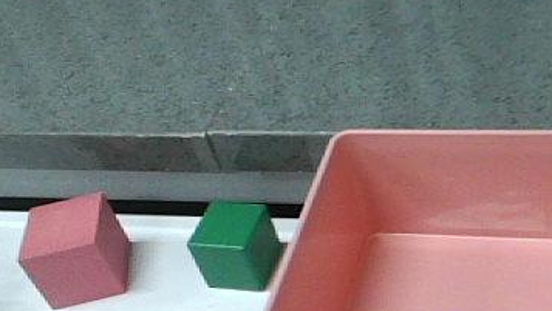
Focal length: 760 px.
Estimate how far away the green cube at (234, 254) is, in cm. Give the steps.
Physical span ≈ 6.7 cm
Edges: (232, 288), (239, 204)
Span in pixels = √((239 − 232)² + (288 − 204)²) = 84 px
Distance from the camera = focal length × physical span / span in pixels = 760 × 6.7 / 84 = 60.6 cm
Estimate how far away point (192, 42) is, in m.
0.710
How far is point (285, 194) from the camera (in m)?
0.633
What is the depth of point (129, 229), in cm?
67.7
